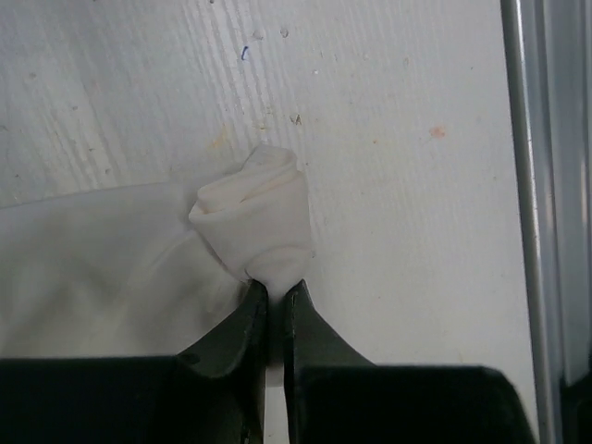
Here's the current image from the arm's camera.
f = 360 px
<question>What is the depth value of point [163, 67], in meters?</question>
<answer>0.121m.</answer>
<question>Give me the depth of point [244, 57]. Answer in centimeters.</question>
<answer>13.0cm.</answer>
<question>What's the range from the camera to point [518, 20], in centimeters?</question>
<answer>17.0cm.</answer>
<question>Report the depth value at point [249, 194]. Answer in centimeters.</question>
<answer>13.2cm.</answer>
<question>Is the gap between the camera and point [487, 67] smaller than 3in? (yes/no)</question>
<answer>No.</answer>
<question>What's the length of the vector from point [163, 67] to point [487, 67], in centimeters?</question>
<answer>14.7cm.</answer>
